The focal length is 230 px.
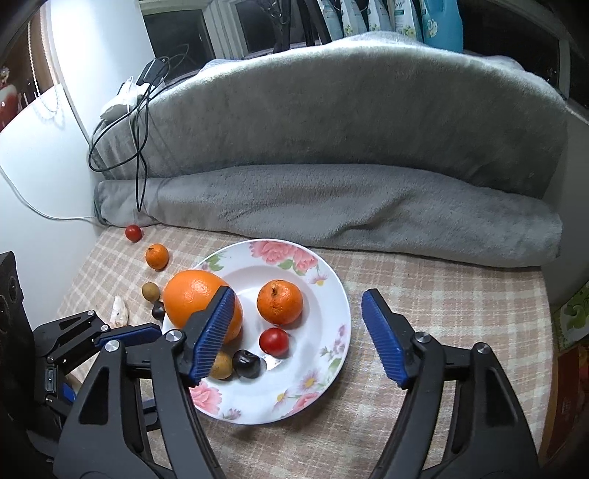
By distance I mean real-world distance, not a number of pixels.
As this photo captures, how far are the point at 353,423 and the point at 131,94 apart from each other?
58.1cm

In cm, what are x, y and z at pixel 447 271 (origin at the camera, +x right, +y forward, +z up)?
(16.0, 19.9, -4.1)

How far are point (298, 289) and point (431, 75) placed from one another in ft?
0.74

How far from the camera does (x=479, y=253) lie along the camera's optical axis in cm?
17.6

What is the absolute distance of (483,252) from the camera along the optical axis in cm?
17.3

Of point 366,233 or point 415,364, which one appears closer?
point 415,364

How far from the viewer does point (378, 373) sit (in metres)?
0.16

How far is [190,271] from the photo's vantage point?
18.0 cm

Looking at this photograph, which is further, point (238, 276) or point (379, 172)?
point (238, 276)

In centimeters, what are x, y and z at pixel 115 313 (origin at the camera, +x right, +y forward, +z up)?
(-24.0, 21.7, -10.7)

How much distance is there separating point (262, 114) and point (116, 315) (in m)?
0.31

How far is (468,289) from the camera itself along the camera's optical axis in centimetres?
17.9

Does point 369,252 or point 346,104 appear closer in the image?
point 346,104

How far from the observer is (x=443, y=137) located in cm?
17.0

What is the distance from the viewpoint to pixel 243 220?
0.28 m

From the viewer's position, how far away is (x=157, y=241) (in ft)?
1.08

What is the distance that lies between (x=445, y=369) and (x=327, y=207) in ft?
0.64
